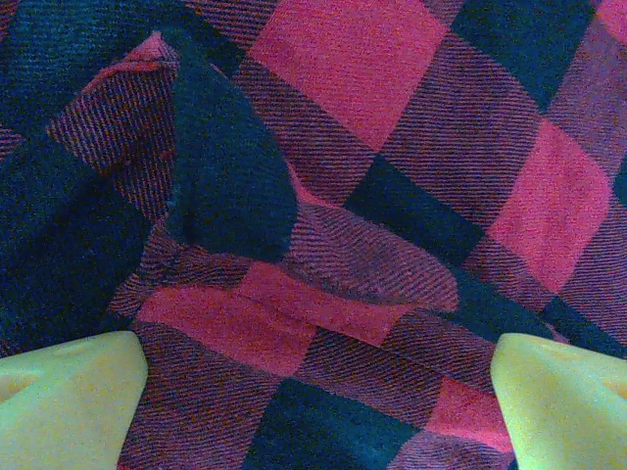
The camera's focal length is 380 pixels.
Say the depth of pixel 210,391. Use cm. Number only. 9.5
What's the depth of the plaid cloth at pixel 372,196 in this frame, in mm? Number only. 102
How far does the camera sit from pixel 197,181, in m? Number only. 0.086
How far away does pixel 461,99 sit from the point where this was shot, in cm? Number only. 10.7
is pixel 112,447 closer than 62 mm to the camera nope
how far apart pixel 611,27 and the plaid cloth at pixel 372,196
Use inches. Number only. 3.7
